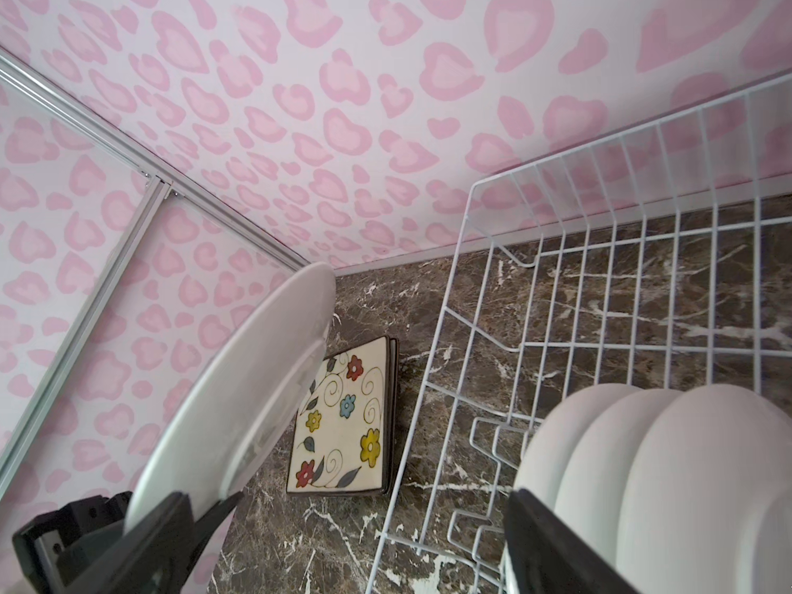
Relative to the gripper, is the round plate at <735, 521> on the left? No
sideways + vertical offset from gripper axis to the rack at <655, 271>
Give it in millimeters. To line the gripper up with the rack at <655, 271> in its own frame, it should move 315 millimeters to the right and 41 millimeters down.
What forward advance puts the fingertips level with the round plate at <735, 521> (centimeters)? Approximately 4 centimeters.
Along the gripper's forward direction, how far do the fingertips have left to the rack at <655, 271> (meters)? That'd be 0.28 meters.
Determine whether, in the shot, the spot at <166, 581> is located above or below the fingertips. In the shot, the spot at <166, 581> is below the fingertips.
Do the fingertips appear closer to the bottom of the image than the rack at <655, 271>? Yes.
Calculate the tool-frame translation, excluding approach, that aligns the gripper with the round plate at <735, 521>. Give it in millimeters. The alignment correction needed for the round plate at <735, 521> in the tool frame is 179 millimeters to the right and 66 millimeters down.
